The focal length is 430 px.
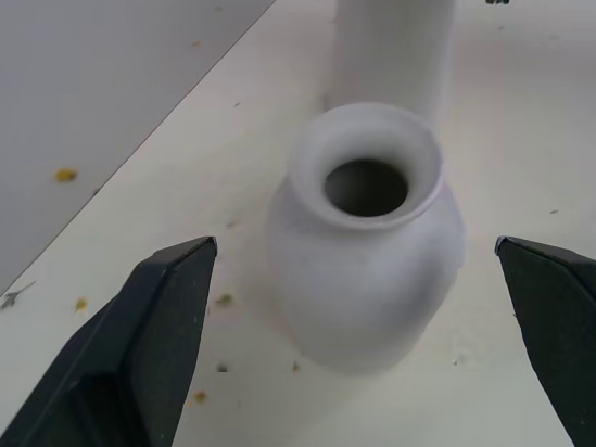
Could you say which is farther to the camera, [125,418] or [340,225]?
[340,225]

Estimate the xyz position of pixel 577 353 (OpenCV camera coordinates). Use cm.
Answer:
(4.9, 2.3, 7.3)

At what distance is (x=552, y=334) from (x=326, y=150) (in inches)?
2.93

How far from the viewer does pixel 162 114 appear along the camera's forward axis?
1.064 ft

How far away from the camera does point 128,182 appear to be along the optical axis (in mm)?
291

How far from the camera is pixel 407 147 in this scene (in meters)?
0.124

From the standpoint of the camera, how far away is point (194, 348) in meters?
0.090

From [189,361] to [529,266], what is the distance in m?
0.075

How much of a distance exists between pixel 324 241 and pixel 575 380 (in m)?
0.067

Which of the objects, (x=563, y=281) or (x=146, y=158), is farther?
(x=146, y=158)

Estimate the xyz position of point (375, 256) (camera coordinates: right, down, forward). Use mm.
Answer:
(21, 9, 119)

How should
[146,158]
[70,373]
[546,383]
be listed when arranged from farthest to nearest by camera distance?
1. [146,158]
2. [546,383]
3. [70,373]

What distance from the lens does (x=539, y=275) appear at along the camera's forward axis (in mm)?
88

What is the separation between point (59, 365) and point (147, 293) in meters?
0.016

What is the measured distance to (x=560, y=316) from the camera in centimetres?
7.9

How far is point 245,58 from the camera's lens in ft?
1.132

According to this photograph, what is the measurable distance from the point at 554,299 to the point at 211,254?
7.6 cm

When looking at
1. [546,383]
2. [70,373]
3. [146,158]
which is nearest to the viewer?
[70,373]

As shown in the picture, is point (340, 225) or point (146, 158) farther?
point (146, 158)

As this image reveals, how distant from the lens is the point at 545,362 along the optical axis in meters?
0.084

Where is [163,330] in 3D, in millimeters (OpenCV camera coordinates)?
(-22, 18, 73)

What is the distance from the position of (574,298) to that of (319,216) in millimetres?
60

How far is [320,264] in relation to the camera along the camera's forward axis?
0.123 metres
